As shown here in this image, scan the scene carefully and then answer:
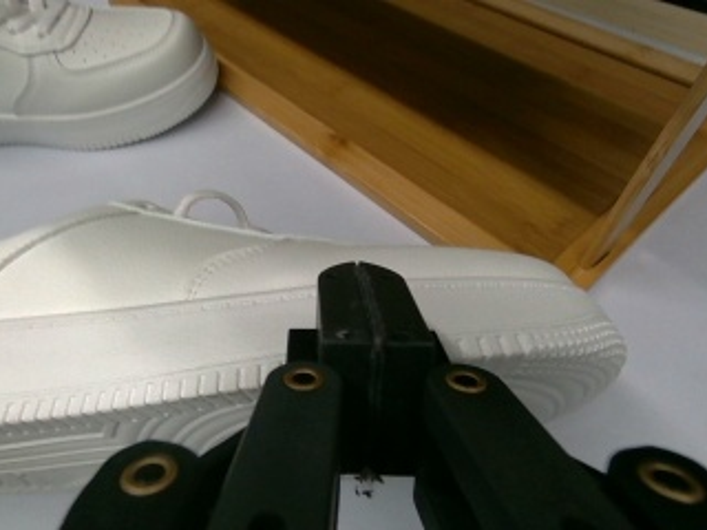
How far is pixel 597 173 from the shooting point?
0.285 meters

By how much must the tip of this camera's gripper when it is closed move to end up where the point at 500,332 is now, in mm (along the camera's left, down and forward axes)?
(-37, 10, 7)

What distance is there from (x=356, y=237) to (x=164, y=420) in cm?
17.7

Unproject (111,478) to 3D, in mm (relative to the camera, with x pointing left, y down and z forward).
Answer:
(28, 25, 53)

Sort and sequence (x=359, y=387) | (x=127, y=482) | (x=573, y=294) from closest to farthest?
(x=127, y=482) → (x=359, y=387) → (x=573, y=294)

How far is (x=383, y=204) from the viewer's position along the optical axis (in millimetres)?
278

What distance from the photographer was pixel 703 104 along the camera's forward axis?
0.168 m

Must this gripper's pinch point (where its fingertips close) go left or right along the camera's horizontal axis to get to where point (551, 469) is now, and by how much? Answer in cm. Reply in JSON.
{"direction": "right", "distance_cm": 2.4}

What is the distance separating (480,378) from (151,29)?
0.312 m

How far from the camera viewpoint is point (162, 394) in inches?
3.83

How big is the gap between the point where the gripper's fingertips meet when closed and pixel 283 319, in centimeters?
1.7

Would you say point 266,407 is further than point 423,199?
No

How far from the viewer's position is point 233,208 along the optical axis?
278 mm

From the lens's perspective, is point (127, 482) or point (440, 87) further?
point (440, 87)

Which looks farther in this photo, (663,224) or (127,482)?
(663,224)

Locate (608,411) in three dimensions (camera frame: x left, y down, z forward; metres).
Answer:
(-0.107, 0.062, 0.214)

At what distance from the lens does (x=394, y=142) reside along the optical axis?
305 mm

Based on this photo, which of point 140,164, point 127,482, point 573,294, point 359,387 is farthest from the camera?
point 140,164

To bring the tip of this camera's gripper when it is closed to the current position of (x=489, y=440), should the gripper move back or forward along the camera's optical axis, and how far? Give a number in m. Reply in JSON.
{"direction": "back", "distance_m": 0.053}

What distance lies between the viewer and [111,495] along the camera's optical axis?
5.0 centimetres

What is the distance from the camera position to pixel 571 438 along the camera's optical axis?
20.9 cm

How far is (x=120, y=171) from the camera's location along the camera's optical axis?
307 millimetres

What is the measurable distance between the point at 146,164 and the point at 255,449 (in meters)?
0.297

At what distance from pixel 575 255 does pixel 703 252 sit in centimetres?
6.4

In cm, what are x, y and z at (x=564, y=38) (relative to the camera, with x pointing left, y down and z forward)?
(-15.2, -16.5, 36.4)

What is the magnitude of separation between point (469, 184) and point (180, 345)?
21.4cm

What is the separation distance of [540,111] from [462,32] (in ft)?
0.342
